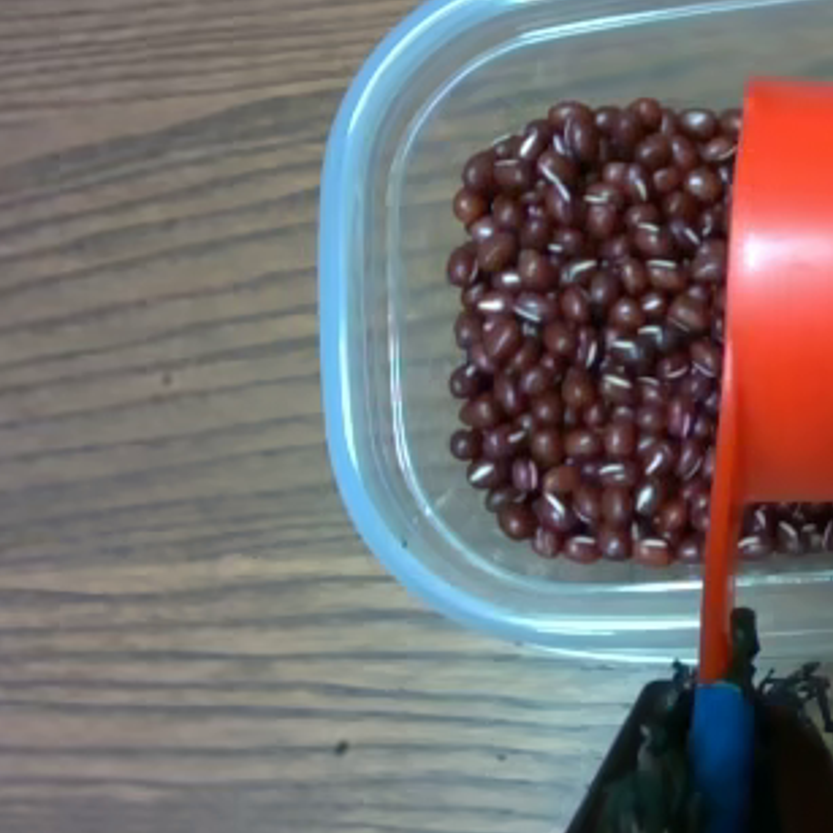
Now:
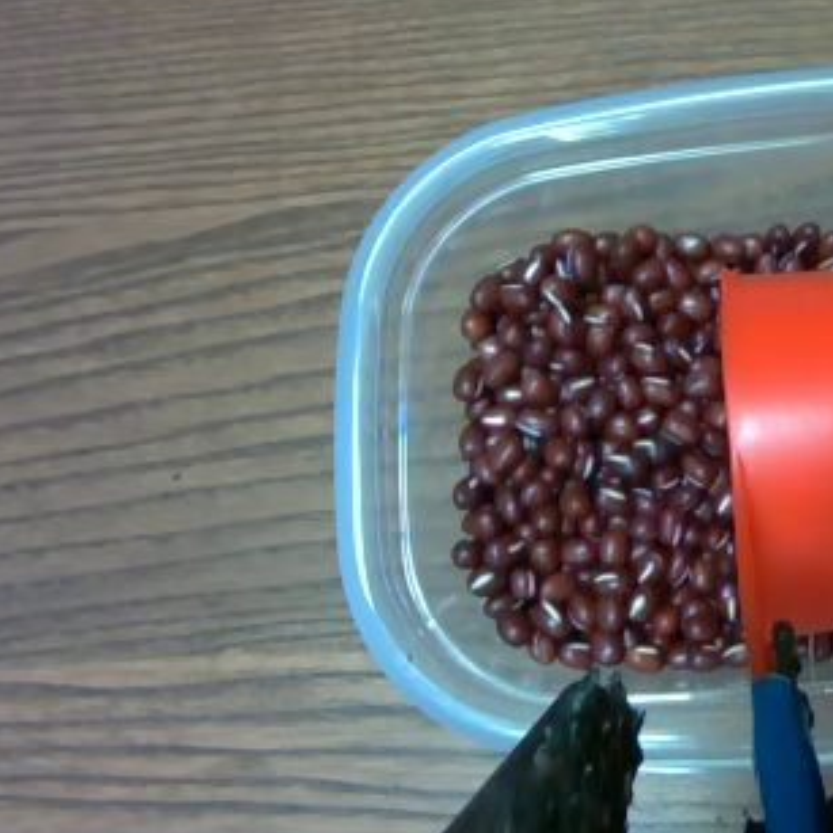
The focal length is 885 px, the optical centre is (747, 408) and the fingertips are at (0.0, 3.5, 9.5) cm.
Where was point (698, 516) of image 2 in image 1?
[708, 406]
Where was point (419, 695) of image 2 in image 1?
[416, 583]
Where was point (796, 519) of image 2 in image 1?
[802, 369]
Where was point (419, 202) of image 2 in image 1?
[402, 63]
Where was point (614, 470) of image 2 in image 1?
[618, 358]
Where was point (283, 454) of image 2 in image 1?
[275, 355]
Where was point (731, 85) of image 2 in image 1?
out of view
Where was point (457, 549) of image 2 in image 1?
[454, 439]
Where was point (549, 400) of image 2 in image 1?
[549, 284]
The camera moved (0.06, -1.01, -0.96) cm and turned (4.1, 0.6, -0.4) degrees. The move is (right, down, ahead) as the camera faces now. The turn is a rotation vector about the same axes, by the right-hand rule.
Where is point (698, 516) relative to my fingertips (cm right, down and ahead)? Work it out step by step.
Match in image 1: (708, 406)
Lens distortion: small
With the camera's turn undone = (708, 406) rotated by (-4.1, -0.6, 0.4) degrees = (698, 469)
Shift in y = 469 − 516 = -47 px
Pixels from centre = 469 − 408 = 61 px
Depth = (focal length × move down − pixels from centre × move ahead) / shift = (885 × (-1.01) − 61 × (-0.96)) / (-47) = (-893.85 − (-58.56)) / (-47) = -835.29 / (-47) = 17.8 cm
Right of the camera = (x − centre x) × depth / focal length = (698 − 747) × 17.8 / 885 = -1.0 cm
Down from the camera = (y − centre y) × depth / focal length = (516 − 408) × 17.8 / 885 = 2.2 cm
From the fingertips = (right, down, depth) − fingertips = (-1.0, 2.2, 17.8) − (0.0, 3.5, 9.5) = (-1.0, -1.3, 8.3) cm
Would the fingertips close on that exact spot? no
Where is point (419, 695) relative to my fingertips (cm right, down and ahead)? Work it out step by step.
Match in image 1: (416, 583)
Lens distortion: small
With the camera's turn undone = (416, 583) rotated by (-4.1, -0.6, 0.4) degrees = (398, 648)
Shift in y = 648 − 695 = -47 px
Pixels from centre = 648 − 408 = 240 px
Depth = (focal length × move down − pixels from centre × move ahead) / shift = (885 × (-1.01) − 240 × (-0.96)) / (-47) = (-893.85 − (-230.4)) / (-47) = -663.45 / (-47) = 14.1 cm
Right of the camera = (x − centre x) × depth / focal length = (419 − 747) × 14.1 / 885 = -5.2 cm
Down from the camera = (y − centre y) × depth / focal length = (695 − 408) × 14.1 / 885 = 4.6 cm
From the fingertips = (right, down, depth) − fingertips = (-5.2, 4.6, 14.1) − (0.0, 3.5, 9.5) = (-5.2, 1.1, 4.6) cm
Would the fingertips close on that exact spot? no
